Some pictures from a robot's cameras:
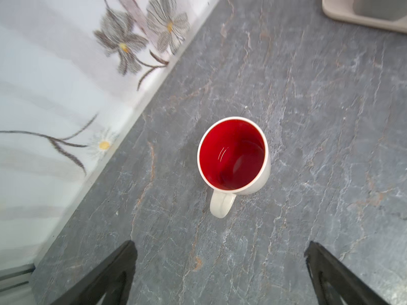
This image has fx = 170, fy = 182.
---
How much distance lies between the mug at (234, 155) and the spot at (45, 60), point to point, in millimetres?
roughly 320mm
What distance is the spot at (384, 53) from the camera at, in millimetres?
Estimated at 218mm.
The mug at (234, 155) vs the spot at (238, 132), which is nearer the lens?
The spot at (238, 132) is the nearer one.
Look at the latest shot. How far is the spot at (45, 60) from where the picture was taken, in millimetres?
Looks like 291mm.
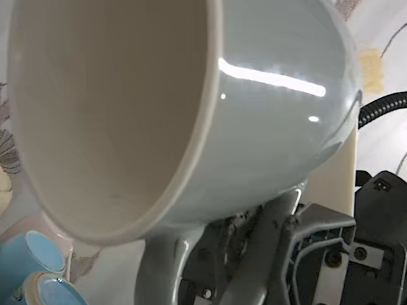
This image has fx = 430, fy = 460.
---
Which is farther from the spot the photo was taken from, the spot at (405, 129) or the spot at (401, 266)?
The spot at (405, 129) lies farther out.
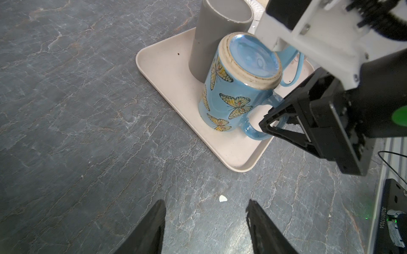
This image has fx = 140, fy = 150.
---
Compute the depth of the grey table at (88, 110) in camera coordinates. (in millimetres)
The depth is 203mm.
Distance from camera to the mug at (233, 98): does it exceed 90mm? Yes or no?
yes
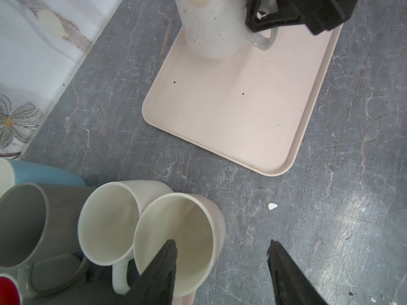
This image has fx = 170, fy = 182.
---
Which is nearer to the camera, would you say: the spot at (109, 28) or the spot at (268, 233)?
The spot at (268, 233) is nearer the lens.
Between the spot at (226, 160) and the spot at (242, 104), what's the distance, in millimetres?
My estimate is 91mm.
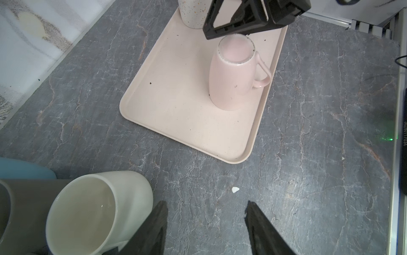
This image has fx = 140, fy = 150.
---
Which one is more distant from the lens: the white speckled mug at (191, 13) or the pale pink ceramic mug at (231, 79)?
The white speckled mug is further.
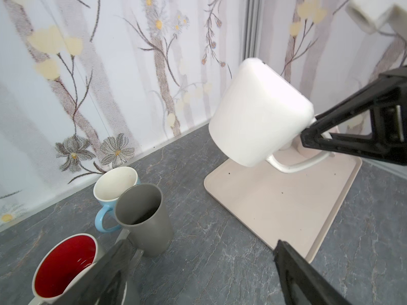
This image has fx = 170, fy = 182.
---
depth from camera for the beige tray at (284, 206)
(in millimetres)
About 392mm from the camera.
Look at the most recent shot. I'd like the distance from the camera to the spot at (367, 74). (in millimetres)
472mm.
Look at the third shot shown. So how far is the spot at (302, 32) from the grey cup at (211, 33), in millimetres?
Approximately 123mm.
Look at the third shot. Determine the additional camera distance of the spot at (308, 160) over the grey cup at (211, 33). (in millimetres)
By about 76mm.
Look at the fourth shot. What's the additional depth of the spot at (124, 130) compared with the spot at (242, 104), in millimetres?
It's 63mm farther away.
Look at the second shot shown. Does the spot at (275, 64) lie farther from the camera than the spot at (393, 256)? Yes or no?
no
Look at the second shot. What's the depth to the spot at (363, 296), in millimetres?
I'd estimate 192mm.
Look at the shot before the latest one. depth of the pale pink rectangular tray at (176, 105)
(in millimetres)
Its depth is about 288mm.
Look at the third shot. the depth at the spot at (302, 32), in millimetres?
116mm or so.
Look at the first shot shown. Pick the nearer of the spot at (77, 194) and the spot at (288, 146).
The spot at (288, 146) is closer.
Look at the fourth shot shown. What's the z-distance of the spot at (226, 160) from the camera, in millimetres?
Its depth is about 267mm.
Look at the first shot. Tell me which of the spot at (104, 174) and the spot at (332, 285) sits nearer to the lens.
The spot at (332, 285).
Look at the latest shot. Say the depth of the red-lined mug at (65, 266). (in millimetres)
281mm or so.
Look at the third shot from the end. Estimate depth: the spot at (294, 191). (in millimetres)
I'd say 228mm.
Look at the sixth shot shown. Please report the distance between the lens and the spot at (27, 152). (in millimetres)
About 404mm.
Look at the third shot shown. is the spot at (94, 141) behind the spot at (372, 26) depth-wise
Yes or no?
yes
